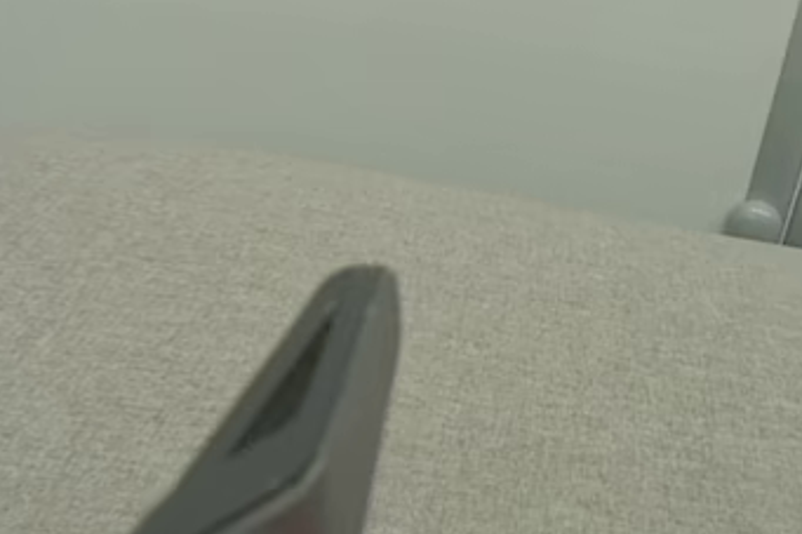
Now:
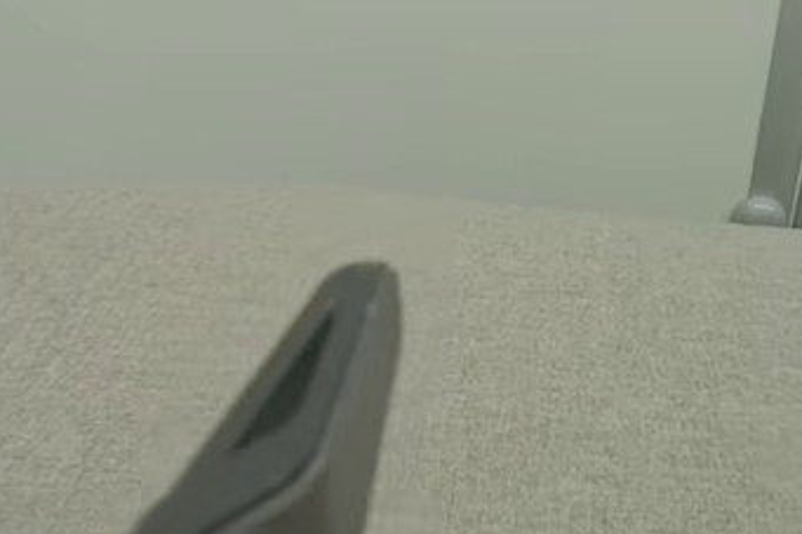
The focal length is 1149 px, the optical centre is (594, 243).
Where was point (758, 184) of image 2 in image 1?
[756, 189]
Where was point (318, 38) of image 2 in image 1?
[329, 2]
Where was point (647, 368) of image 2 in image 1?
[646, 390]
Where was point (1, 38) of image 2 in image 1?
out of view
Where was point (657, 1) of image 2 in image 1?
out of view
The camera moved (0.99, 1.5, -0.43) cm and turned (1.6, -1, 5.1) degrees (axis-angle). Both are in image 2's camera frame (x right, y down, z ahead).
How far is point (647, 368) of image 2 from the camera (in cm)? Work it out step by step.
In image 1: (646, 390)
Lens distortion: small
Without the rotation = (646, 390) rotated by (-1.6, 1, -5.1) degrees = (681, 417)
Shift in y = 417 − 368 = 49 px
Pixels from centre = 417 − 243 = 174 px
Depth = (focal length × move down − pixels from centre × move ahead) ÷ shift = (1149 × 1.5 − 174 × (-0.43)) ÷ 49 = (1723.5 − (-74.82)) ÷ 49 = 1798.32 ÷ 49 = 36.7 cm
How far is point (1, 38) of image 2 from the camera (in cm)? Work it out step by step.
In image 1: out of view, so can't triangulate
Estimated depth ≈ 75.2 cm
